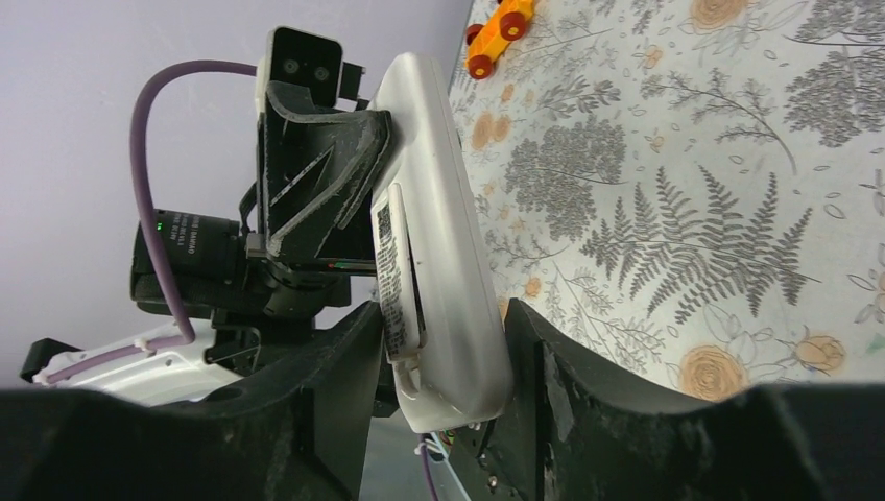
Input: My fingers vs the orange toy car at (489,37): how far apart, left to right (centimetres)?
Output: 4.7cm to the right
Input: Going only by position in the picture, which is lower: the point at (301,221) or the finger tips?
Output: the finger tips
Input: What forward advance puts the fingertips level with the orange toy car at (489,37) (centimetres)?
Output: 41.6cm
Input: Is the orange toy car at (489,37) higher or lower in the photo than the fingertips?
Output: higher
